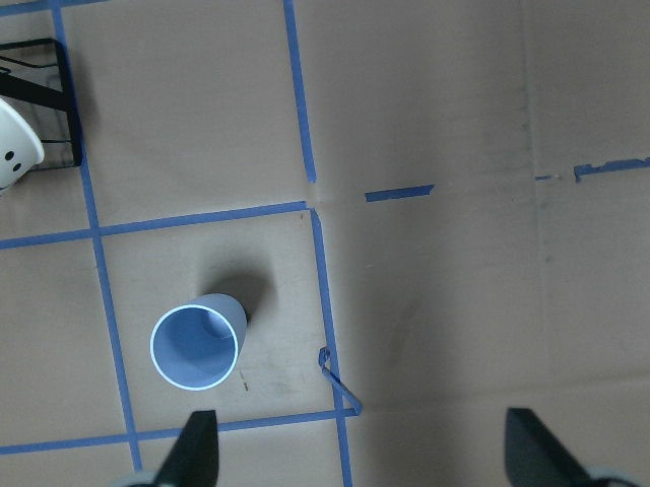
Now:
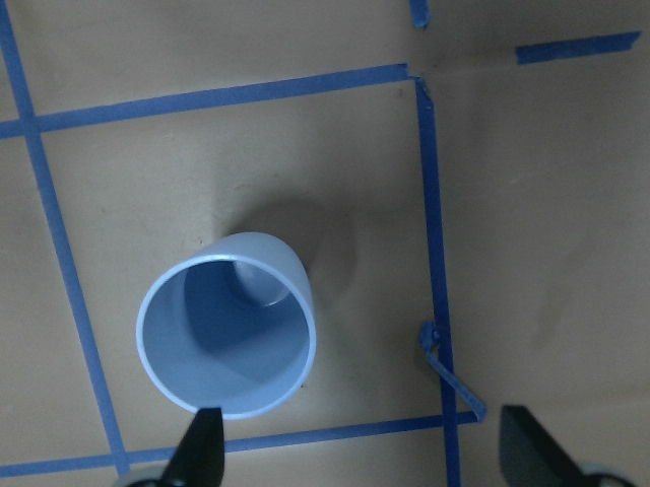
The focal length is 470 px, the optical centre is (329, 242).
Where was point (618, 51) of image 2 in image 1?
[421, 195]
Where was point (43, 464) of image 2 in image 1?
[82, 440]
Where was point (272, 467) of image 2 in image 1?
[228, 444]
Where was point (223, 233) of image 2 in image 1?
[201, 294]
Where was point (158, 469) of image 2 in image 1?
[156, 444]
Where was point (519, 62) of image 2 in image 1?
[368, 201]
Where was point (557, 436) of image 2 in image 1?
[410, 426]
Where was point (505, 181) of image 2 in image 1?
[363, 265]
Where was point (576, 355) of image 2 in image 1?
[416, 372]
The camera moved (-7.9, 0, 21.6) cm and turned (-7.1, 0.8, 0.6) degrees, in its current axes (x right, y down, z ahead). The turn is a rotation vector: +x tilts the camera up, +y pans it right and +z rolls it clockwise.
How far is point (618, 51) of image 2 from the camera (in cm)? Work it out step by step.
Same point in image 1: (421, 195)
Lens distortion: small
Without the rotation = (421, 195) rotated by (7.1, -0.8, -0.6) degrees = (415, 134)
Disparity in x = 415 - 618 = -203 px
Pixels from centre = 415 - 329 = 86 px
Depth = (focal length * move right - pixels from centre * move ahead) / disparity = (470 * (-7.9) - 86 * 21.6) / (-203) = (-3713 - 1857.6) / (-203) = -5570.6 / (-203) = 27.4 cm
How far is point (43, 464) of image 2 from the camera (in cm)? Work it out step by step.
Same point in image 1: (82, 440)
Lens distortion: small
Without the rotation = (82, 440) rotated by (7.1, -0.8, -0.6) degrees = (86, 378)
Disparity in y = 378 - 464 = -86 px
Pixels from centre = 378 - 242 = 136 px
Depth = (focal length * move down - pixels from centre * move ahead) / disparity = (470 * 0 - 136 * 21.6) / (-86) = (0 - 2937.6) / (-86) = -2937.6 / (-86) = 34.2 cm
